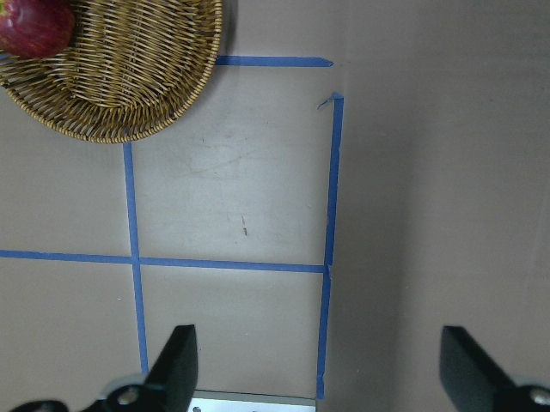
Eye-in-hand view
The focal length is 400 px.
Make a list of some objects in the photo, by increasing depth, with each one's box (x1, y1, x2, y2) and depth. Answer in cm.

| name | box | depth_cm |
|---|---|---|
| red apple | [0, 0, 75, 58] | 35.1 |
| brown wicker basket | [0, 0, 222, 143] | 40.6 |

